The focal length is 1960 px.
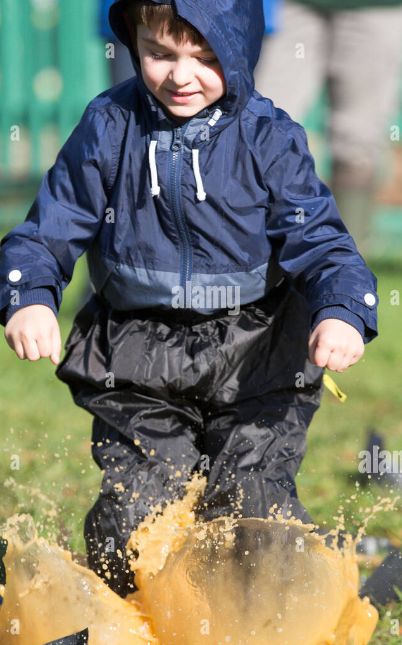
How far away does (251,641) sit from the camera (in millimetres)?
4205

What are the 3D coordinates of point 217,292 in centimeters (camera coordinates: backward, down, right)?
(-443, -7, 4)

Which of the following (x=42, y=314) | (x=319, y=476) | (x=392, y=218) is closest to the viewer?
(x=42, y=314)

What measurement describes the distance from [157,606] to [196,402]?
550 mm

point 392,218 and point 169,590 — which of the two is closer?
point 169,590

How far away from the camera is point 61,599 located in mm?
4335

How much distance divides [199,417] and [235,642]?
66 cm

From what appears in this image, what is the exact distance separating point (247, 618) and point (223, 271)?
77 centimetres

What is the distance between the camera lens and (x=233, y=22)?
4.12 metres

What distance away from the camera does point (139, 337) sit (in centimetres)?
454

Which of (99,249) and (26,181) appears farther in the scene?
(26,181)

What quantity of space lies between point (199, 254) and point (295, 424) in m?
0.53

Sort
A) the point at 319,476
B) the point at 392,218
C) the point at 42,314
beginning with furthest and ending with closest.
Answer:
the point at 392,218
the point at 319,476
the point at 42,314

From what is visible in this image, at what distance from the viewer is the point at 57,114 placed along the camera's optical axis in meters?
15.7

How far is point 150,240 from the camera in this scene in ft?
14.3

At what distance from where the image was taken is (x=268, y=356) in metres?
4.58

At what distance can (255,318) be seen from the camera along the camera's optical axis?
4605 mm

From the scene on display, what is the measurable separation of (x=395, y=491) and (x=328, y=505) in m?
0.53

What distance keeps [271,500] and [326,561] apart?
185 millimetres

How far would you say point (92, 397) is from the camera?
15.0 ft

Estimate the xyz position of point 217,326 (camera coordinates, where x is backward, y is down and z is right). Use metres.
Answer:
(-4.57, 0.01, 0.04)

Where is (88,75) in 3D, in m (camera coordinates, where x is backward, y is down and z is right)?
(-15.58, -1.96, -0.89)

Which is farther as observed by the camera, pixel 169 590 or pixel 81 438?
pixel 81 438
